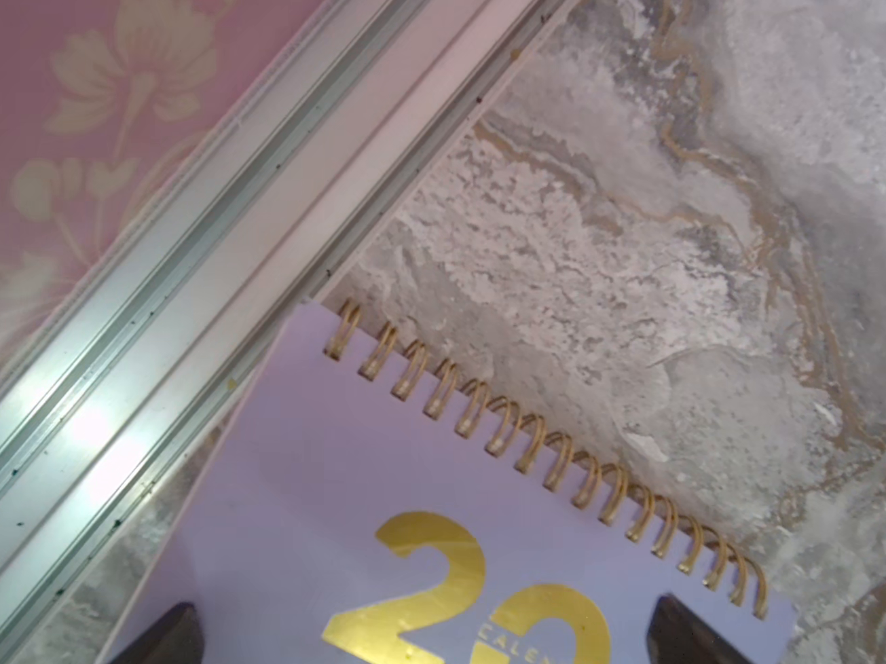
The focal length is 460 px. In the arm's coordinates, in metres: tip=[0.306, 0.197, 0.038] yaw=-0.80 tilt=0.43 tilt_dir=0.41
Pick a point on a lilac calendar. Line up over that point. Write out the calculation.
Lilac calendar: at (318, 456)
Going straight down, the gripper lands at: (420, 589)
Offset right in the image ≈ -0.023 m
Offset up in the image ≈ 0.031 m
Image right, in the arm's axes = (cos(yaw), sin(yaw)) = (cos(-0.80), sin(-0.80)) = (0.697, -0.717)
Image up, in the arm's axes = (-sin(yaw), cos(yaw)) = (0.717, 0.697)
Move = offset right × image right + offset up × image up = -0.023 × (0.697, -0.717) + 0.031 × (0.717, 0.697) = (0.006, 0.038) m
New position = tip + move = (0.306, 0.197) + (0.006, 0.038) = (0.312, 0.235) m
Length of the move = √(0.006² + 0.038²) = 0.038 m
Lined up before the move (within 0.02 m)? 0.038 ≥ 0.02, so no
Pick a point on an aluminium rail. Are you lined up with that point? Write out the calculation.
Aluminium rail: at (98, 421)
Going straight down, the gripper lands at: (420, 589)
Offset right in the image ≈ -0.097 m
Offset up in the image ≈ 0.030 m
Image right, in the arm's axes = (cos(yaw), sin(yaw)) = (cos(-0.80), sin(-0.80)) = (0.697, -0.717)
Image up, in the arm's axes = (-sin(yaw), cos(yaw)) = (0.717, 0.697)
Move = offset right × image right + offset up × image up = -0.097 × (0.697, -0.717) + 0.030 × (0.717, 0.697) = (-0.046, 0.090) m
New position = tip + move = (0.306, 0.197) + (-0.046, 0.090) = (0.260, 0.287) m
Length of the move = √((-0.046)² + 0.090²) = 0.101 m
Lined up (within 0.02 m)? 0.101 ≥ 0.02, so no
